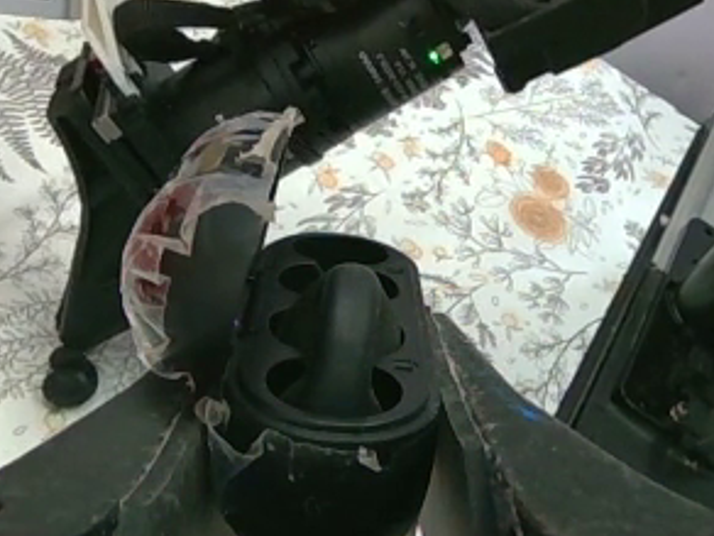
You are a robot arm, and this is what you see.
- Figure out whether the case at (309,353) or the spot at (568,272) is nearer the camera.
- the case at (309,353)
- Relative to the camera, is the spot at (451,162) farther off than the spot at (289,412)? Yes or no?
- yes
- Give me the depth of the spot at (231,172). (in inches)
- approximately 5 in
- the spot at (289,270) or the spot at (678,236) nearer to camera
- the spot at (289,270)
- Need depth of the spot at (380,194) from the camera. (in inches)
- approximately 22 in
